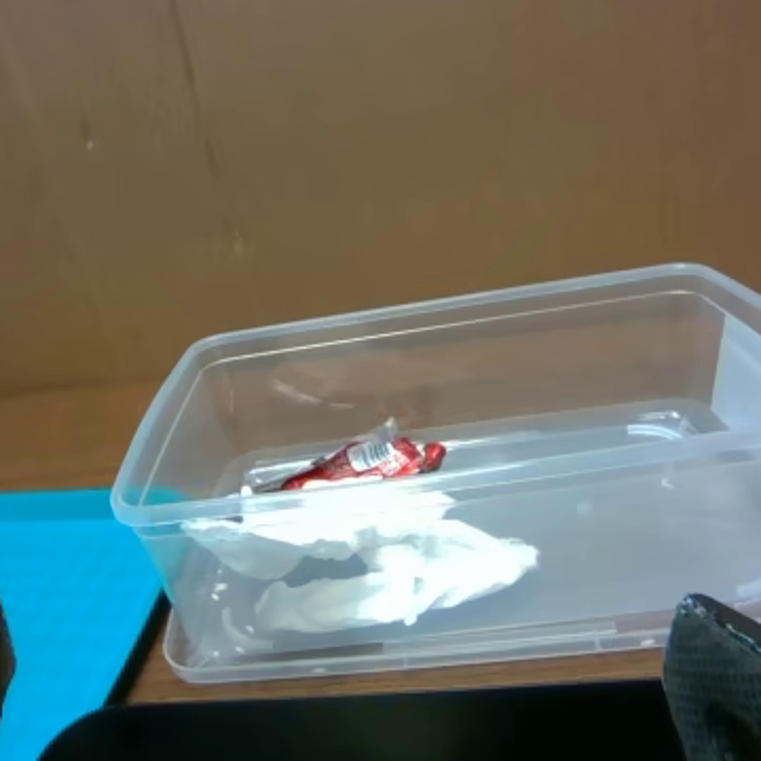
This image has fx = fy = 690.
What's the camera's distance to the white tissue scrap at (451, 563)?
1: 17 inches
2: 12 inches
3: 8 inches
Answer: 2
If you want to line up with the white tissue scrap at (451, 563), is it a left or a right move?
1: left
2: right
Answer: 2
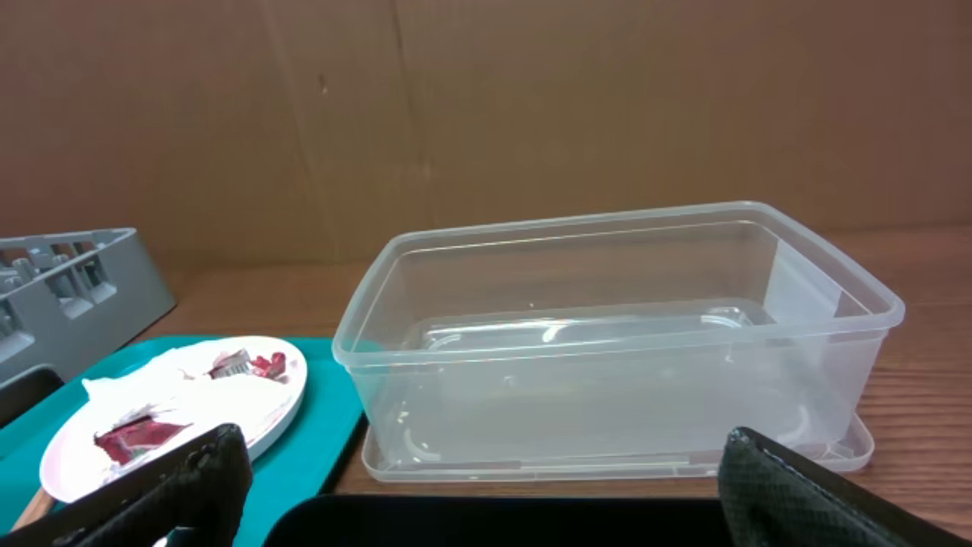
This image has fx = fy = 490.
What's the camera's distance to the plate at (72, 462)?
1: 14 inches
2: 66 inches
3: 30 inches
Answer: 1
If you want to line up with the plate, is it a left or a right move?
1: right
2: left
Answer: 2
